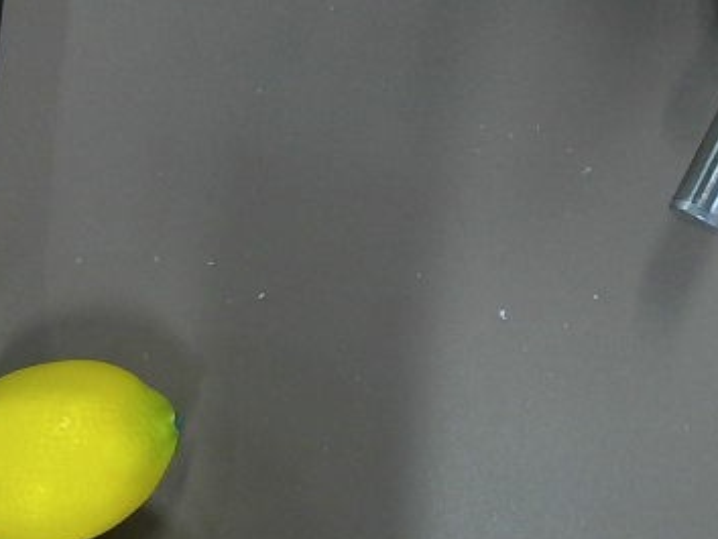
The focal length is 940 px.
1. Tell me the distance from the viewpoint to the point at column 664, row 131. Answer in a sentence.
The point at column 664, row 131 is at a depth of 356mm.
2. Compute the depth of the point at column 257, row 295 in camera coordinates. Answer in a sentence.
Looking through the camera, the point at column 257, row 295 is about 387mm away.
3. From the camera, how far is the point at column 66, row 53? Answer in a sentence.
The distance between the lens and the point at column 66, row 53 is 391mm.
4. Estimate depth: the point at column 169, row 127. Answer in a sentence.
The camera is separated from the point at column 169, row 127 by 386mm.
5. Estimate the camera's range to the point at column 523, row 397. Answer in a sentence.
The camera's distance to the point at column 523, row 397 comes out to 373mm.
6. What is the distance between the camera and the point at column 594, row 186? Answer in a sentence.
Seen from the camera, the point at column 594, row 186 lies at a depth of 362mm.
